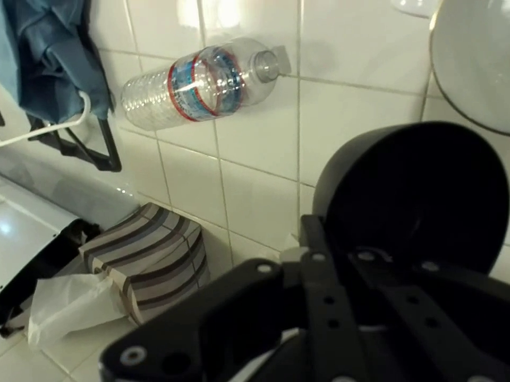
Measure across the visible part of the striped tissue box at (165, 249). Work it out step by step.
True size ≈ 13.6 cm
Opposite edges: (115, 283), (201, 227)
Size in the image = √((201 − 115)² + (283 − 227)²) = 103 px
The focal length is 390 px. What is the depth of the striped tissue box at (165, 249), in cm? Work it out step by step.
Depth = focal length × true size / size in the image = 390 × 13.6 / 103 = 51.5 cm
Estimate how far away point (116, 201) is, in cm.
69.8
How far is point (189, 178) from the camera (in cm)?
52.9
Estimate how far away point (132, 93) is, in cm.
41.4
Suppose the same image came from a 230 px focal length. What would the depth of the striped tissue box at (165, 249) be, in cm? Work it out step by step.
Depth = focal length × true size / size in the image = 230 × 13.6 / 103 = 30.4 cm
